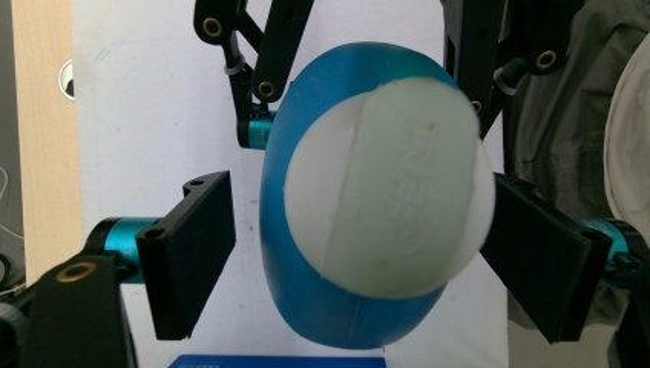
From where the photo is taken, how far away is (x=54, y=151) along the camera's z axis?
42.3 centimetres

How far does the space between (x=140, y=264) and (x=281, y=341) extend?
1.200 feet

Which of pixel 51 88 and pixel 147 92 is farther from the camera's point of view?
pixel 51 88

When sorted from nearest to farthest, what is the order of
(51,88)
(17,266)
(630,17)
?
(630,17), (51,88), (17,266)

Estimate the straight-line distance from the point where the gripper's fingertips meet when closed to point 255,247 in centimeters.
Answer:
30.2

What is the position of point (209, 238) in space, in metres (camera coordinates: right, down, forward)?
(-0.031, 0.015, 0.090)

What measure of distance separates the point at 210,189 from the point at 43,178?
470mm

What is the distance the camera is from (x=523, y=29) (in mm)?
95

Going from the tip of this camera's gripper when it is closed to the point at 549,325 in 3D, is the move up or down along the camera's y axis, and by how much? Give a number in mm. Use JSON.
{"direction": "down", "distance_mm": 25}

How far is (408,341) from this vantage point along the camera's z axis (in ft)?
1.274

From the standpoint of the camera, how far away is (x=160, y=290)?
7.3cm

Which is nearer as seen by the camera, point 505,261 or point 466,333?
point 505,261

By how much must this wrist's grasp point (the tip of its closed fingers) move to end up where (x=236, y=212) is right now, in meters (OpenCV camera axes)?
(-0.114, 0.026, 0.280)

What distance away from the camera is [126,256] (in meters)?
0.074

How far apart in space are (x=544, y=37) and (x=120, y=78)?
1.444ft

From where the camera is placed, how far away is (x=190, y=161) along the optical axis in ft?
1.294

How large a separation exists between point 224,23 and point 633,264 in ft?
0.372

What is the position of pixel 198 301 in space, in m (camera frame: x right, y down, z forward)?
(-0.032, 0.030, 0.083)

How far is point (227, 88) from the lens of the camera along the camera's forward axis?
39.1 cm

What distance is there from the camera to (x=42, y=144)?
0.424 metres

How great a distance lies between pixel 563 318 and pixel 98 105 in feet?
1.563

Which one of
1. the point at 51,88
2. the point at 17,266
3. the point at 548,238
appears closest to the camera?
the point at 548,238

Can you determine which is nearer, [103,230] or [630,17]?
[103,230]

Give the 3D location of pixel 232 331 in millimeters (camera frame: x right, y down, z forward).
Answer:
(-111, 177, 397)

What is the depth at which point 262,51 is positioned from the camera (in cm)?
10.0

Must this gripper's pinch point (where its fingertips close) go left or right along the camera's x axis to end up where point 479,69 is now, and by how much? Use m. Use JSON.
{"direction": "right", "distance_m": 0.038}

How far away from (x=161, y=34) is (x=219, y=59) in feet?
0.252
